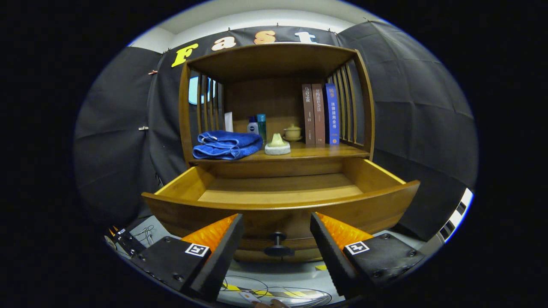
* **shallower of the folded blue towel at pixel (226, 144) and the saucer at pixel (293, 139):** the folded blue towel
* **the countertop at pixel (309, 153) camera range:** 38 centimetres
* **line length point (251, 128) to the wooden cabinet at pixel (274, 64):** 35 centimetres
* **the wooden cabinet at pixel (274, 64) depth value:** 42 centimetres
